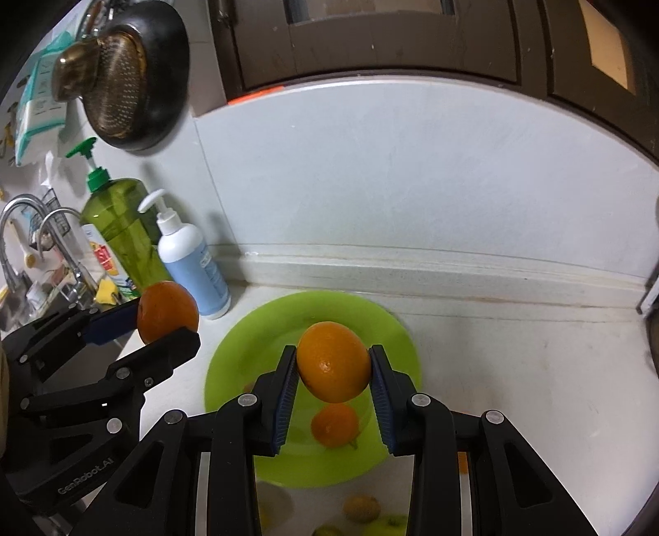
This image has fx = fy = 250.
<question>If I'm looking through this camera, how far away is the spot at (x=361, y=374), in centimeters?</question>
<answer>9.9 centimeters</answer>
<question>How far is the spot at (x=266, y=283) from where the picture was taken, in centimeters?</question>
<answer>36.0 centimeters</answer>
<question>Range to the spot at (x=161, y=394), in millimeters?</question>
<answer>242 millimeters</answer>
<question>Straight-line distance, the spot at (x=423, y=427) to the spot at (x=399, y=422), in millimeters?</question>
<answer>8 millimeters</answer>
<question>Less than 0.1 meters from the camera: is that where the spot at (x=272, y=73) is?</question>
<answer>No</answer>
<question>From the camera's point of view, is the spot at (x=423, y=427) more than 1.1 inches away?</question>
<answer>Yes</answer>
